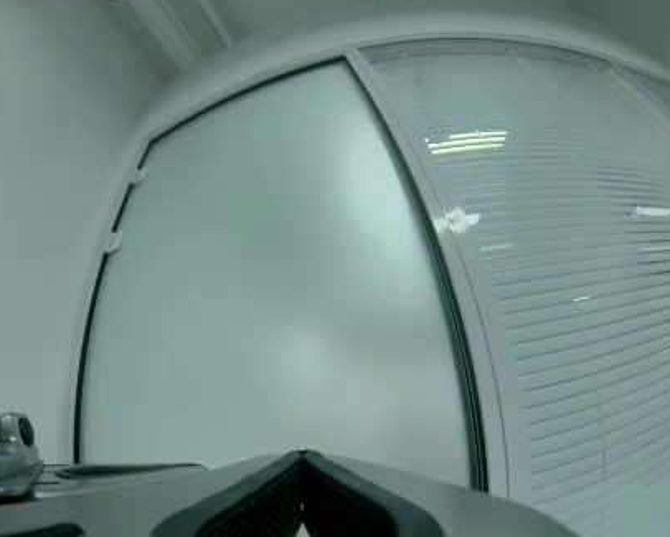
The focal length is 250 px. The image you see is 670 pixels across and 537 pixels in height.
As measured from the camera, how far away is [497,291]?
0.346m

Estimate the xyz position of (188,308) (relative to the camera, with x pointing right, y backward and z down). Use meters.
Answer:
(-0.302, -0.461, 0.073)

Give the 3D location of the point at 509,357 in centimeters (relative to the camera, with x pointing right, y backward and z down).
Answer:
(24.1, -29.4, 10.9)

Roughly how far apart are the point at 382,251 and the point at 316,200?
185mm

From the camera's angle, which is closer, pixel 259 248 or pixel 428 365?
pixel 428 365

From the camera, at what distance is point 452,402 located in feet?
0.970

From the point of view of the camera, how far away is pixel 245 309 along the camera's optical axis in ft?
1.410

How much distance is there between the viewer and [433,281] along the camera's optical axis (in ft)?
1.274

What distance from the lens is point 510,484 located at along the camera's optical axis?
210 mm

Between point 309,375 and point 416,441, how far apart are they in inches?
7.17

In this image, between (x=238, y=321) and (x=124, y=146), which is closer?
(x=238, y=321)

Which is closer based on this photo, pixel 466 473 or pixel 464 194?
pixel 466 473

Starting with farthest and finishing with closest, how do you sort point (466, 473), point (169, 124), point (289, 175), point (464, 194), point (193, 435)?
point (169, 124), point (289, 175), point (464, 194), point (193, 435), point (466, 473)

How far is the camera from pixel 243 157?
66.6 cm

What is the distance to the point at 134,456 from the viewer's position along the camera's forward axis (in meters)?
0.318

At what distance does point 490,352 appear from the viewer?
30.0 centimetres

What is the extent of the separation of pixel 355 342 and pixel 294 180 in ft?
1.280

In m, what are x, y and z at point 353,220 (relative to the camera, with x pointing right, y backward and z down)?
(0.036, -0.476, -0.090)

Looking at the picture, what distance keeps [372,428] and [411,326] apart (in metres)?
0.159

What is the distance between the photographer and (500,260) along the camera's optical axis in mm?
372

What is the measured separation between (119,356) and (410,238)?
69.0 cm

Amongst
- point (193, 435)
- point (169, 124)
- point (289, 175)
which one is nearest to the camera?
point (193, 435)

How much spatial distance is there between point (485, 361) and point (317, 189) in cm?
44.3
